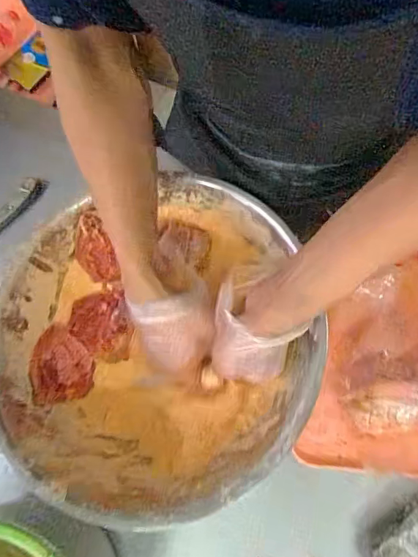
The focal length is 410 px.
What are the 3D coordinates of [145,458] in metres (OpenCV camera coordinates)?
(-0.072, 0.210, 0.512)

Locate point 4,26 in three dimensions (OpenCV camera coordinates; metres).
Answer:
(-0.604, -0.751, 1.201)

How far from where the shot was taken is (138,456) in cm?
51.5

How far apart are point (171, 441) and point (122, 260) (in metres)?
0.24

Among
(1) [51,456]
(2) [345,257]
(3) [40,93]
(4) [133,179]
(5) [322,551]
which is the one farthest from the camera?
(3) [40,93]

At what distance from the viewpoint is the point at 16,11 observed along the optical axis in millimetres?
1189

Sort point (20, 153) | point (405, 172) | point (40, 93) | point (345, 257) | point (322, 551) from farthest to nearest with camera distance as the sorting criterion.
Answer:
point (40, 93) → point (20, 153) → point (322, 551) → point (345, 257) → point (405, 172)

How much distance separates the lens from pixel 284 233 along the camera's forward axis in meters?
0.45

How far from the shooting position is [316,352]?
42.1cm

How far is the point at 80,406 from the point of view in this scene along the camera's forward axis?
53.2 cm

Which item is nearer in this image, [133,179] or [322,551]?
[133,179]

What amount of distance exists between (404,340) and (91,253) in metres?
0.38

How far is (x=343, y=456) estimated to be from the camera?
507 mm

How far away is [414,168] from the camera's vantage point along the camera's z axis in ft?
1.00

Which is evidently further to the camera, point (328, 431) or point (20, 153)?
point (20, 153)

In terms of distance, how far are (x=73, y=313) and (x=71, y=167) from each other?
1.907 feet

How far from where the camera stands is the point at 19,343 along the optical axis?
0.49m

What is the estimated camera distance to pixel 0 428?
420 millimetres

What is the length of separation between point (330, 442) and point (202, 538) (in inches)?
7.55

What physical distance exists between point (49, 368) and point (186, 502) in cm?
22.0

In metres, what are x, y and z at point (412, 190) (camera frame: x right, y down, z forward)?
(0.164, -0.071, 0.307)

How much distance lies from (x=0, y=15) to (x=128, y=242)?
1.22 metres
